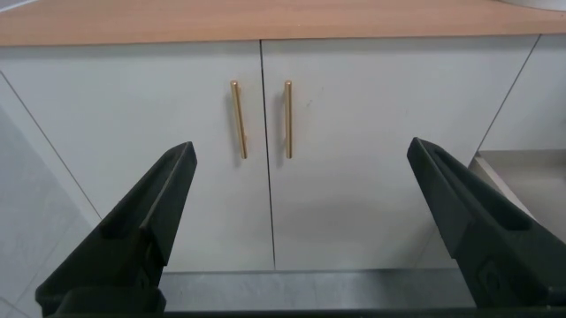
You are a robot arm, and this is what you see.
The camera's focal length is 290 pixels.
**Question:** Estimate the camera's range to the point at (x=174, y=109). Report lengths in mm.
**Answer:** 423 millimeters or so.

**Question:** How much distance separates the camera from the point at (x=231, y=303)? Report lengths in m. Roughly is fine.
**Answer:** 0.80 meters or so.

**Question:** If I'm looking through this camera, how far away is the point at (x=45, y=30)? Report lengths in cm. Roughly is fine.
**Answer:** Roughly 35 centimeters.

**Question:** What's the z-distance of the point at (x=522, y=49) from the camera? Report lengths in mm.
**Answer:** About 380 millimeters from the camera.

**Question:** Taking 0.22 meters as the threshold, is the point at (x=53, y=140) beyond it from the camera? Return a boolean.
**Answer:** True

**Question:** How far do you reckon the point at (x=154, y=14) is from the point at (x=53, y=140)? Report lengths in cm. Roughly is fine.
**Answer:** Straight line: 28 centimeters.

